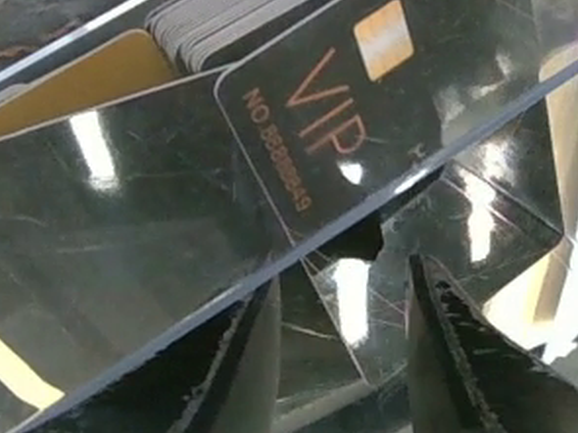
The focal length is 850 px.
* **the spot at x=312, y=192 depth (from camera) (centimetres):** 12.6
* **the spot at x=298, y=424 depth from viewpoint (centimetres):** 23.1
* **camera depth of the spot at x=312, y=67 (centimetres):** 12.4
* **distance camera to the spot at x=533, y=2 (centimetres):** 12.9
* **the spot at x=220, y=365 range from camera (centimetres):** 9.5
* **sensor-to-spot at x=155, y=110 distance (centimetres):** 12.6
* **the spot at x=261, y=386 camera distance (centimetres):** 11.1
